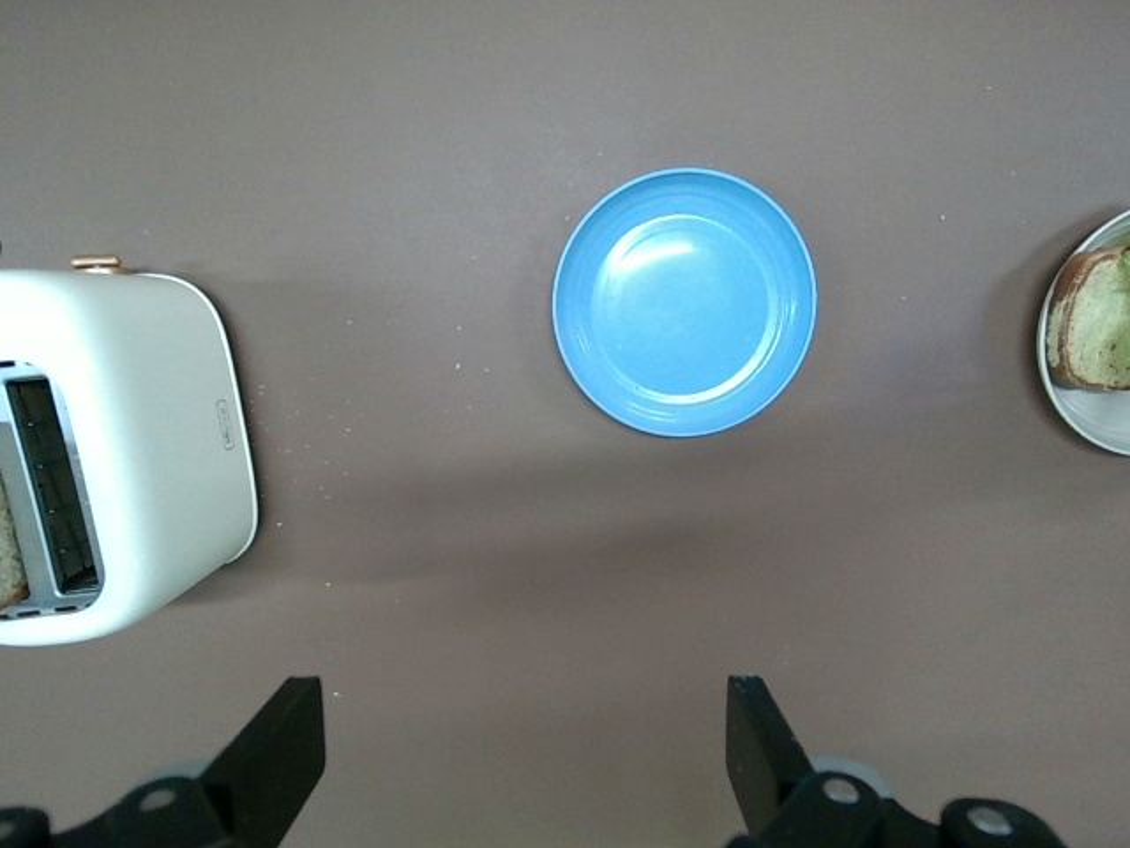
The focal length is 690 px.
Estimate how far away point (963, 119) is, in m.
0.514
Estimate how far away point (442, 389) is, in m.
0.543
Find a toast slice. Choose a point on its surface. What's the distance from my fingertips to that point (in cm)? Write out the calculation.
Where the fingertips would meet: at (527, 690), depth ≈ 16.4 cm
Toast slice: at (1088, 310), depth ≈ 50.1 cm
Forward = object depth - fingertip depth = 50.1 - 16.4 = 33.7 cm
Right of the fingertips ≈ 39.3 cm
Down from the fingertips ≈ -15.2 cm
Straight-line distance = √(forward² + right² + down²) = √(33.7² + 39.3² + (-15.2)²) = 54.0 cm
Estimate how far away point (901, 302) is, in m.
0.536
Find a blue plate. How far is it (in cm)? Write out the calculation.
Pixel: (684, 290)
Edge pixels: (685, 170), (685, 435)
Size in the image = 435 - 170 = 265 px
Actual size ≈ 19.8 cm
Distance from the camera = focal length × actual size / size in the image = 690 × 19.8 / 265 = 51.6 cm
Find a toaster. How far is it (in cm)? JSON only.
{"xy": [128, 493], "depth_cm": 39.5}
